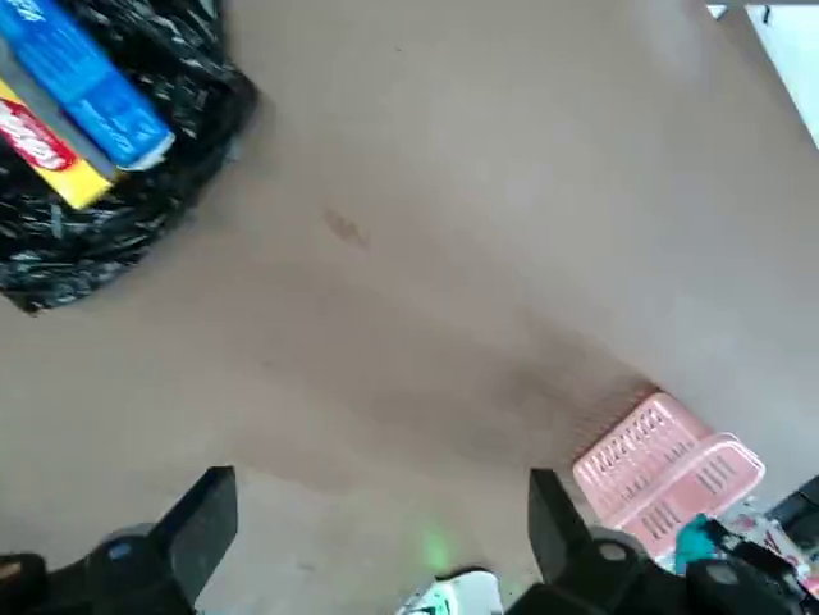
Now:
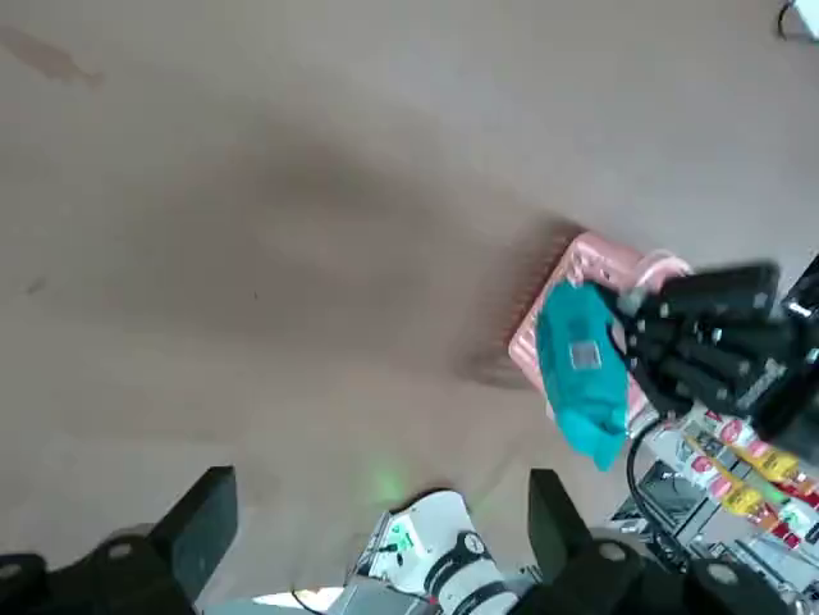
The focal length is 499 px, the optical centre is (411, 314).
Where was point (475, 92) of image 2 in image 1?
[609, 282]
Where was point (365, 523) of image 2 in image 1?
[411, 581]
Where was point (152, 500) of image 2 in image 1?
[271, 524]
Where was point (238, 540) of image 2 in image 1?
[315, 571]
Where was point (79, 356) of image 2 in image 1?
[273, 411]
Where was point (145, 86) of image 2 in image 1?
[393, 249]
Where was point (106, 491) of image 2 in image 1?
[244, 510]
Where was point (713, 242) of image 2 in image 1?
[766, 416]
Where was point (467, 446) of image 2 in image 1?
[514, 538]
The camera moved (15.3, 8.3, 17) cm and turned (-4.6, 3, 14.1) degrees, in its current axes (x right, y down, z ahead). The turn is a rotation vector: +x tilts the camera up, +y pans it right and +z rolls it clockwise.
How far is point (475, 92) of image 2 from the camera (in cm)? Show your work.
In image 1: (609, 282)
Lens distortion: small
Without the rotation = (609, 282) rotated by (4.6, -3, -14.1) degrees = (563, 199)
Disparity in y = 199 − 92 = 107 px
Pixels from centre = 199 − 314 = -115 px
Depth = (focal length × move down − pixels from centre × move ahead) / disparity = (499 × 8.3 − (-115) × 17) / 107 = (4141.7 − (-1955)) / 107 = 6096.7 / 107 = 57.0 cm
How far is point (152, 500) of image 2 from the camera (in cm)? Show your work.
In image 1: (271, 524)
Lens distortion: small
Without the rotation = (271, 524) rotated by (4.6, -3, -14.1) degrees = (298, 511)
Disparity in x = 298 − 152 = 146 px
Pixels from centre = 298 − 411 = -113 px
Depth = (focal length × move right − pixels from centre × move ahead) / disparity = (499 × 15.3 − (-113) × 17) / 146 = (7634.7 − (-1921)) / 146 = 9555.7 / 146 = 65.5 cm
